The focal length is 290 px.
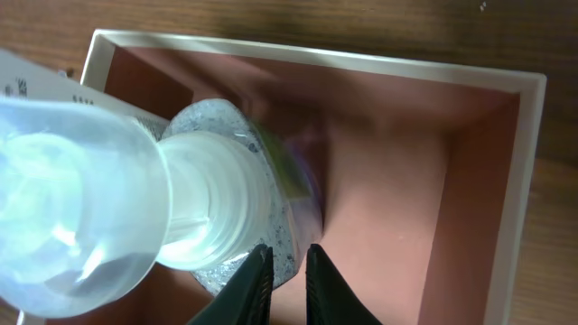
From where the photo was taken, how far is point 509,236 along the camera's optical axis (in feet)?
0.317

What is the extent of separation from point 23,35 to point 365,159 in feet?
1.109

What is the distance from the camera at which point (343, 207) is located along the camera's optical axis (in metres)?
0.195

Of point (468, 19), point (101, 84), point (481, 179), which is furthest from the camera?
point (468, 19)

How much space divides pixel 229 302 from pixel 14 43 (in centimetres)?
36.1

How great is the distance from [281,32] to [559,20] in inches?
6.91

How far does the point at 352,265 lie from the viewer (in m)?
0.189

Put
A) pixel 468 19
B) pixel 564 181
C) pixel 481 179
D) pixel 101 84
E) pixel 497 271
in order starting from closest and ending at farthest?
pixel 497 271, pixel 481 179, pixel 101 84, pixel 564 181, pixel 468 19

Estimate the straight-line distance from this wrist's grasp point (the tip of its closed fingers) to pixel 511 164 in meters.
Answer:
0.086

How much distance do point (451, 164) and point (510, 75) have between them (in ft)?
0.286

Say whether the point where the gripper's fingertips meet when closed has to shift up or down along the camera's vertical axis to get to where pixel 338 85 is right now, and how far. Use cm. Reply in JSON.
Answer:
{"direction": "up", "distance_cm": 7.2}

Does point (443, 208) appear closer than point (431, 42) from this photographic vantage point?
Yes

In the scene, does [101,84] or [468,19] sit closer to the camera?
[101,84]

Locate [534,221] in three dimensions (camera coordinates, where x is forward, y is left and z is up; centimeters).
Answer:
(17.0, -14.5, -3.5)

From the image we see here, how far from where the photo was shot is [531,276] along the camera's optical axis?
16.8 centimetres

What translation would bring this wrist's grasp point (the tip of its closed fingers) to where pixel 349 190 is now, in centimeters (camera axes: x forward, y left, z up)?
(10.0, -4.2, 1.6)

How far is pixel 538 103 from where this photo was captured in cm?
9.6

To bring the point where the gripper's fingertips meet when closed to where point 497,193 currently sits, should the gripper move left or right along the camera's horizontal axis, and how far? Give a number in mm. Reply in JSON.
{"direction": "right", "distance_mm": 78}

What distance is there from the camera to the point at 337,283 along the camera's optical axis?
0.229 ft

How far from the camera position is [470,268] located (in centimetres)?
11.8

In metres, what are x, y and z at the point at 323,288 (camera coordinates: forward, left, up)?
(0.068, -0.009, -0.029)

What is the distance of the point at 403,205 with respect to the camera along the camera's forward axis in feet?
0.611

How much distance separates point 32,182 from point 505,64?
23.9 centimetres

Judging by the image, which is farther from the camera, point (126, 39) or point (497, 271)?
point (126, 39)

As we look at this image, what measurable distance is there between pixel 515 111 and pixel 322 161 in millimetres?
113

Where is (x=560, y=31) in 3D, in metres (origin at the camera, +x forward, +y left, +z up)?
(0.177, -0.167, 0.079)

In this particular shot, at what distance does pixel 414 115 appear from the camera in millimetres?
162
